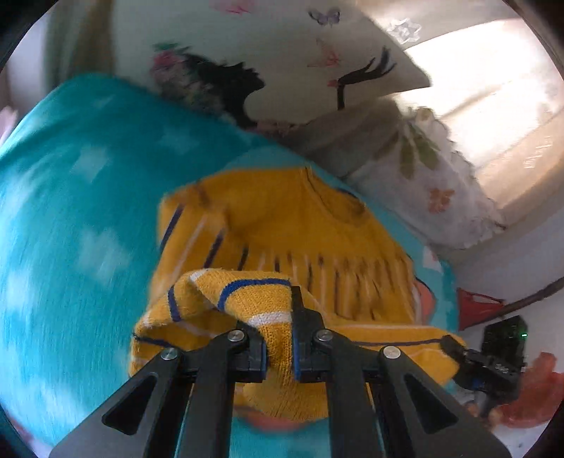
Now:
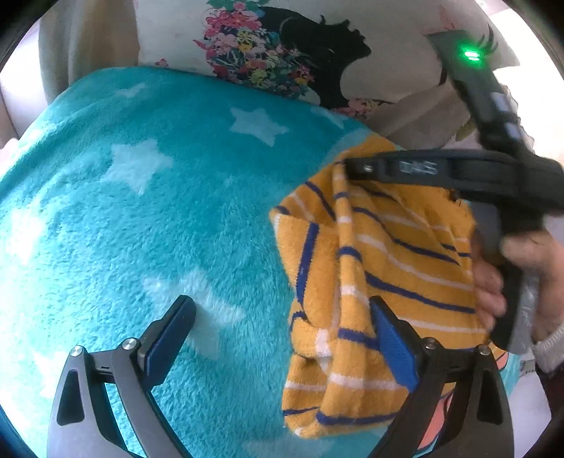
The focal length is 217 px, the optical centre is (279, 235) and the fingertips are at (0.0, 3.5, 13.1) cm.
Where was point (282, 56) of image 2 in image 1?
[201, 88]
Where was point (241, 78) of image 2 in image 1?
[178, 100]
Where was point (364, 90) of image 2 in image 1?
[269, 114]
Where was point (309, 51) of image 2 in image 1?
[219, 85]
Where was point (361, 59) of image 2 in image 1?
[258, 91]
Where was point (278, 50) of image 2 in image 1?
[198, 83]
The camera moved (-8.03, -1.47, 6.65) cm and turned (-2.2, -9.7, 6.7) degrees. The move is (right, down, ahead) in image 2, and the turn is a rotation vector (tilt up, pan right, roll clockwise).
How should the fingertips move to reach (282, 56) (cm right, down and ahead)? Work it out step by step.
Match in image 1: (201, 88)
Lens distortion: too large to triangulate
Depth: about 14.2 cm
Right of the camera: about 0.3 cm
Down from the camera: about -15.6 cm
Offset = (right, down, depth) - fingertips = (0.3, -15.6, 14.2) - (0.0, 3.5, 13.1) = (0.3, -19.1, 1.1) cm
Between the fingers? no
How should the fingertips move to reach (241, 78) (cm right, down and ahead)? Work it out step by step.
Match in image 1: (178, 100)
Lens distortion: too large to triangulate
Depth: about 18.5 cm
Right of the camera: about -4.0 cm
Down from the camera: about -16.7 cm
Offset = (right, down, depth) - fingertips = (-4.0, -16.7, 18.5) - (0.0, 3.5, 13.1) = (-4.0, -20.2, 5.4) cm
Between the fingers? no
